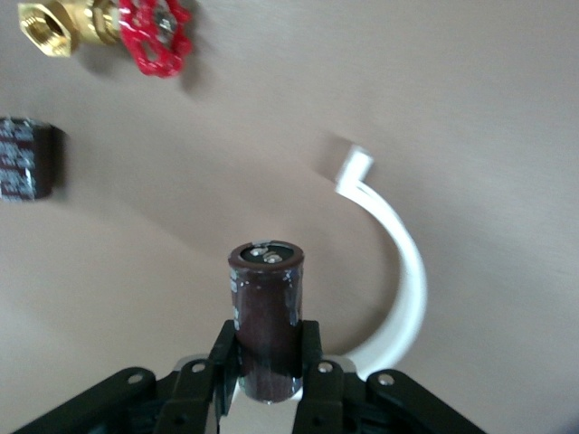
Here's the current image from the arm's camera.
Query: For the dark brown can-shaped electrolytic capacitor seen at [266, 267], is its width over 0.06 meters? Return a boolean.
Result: false
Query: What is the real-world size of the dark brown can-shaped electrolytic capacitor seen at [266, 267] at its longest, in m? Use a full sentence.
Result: At full length, the dark brown can-shaped electrolytic capacitor seen at [266, 267] measures close to 0.068 meters.
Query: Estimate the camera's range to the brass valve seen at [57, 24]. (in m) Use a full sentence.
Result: The brass valve seen at [57, 24] lies at roughly 0.175 meters from the camera.
